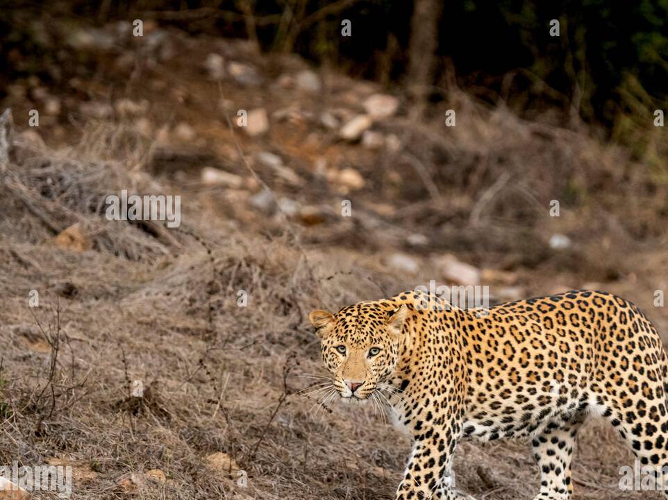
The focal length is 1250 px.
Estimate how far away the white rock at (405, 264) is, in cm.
1242.2
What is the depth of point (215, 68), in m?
16.031
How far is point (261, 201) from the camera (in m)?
12.719
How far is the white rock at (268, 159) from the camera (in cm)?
1440.6
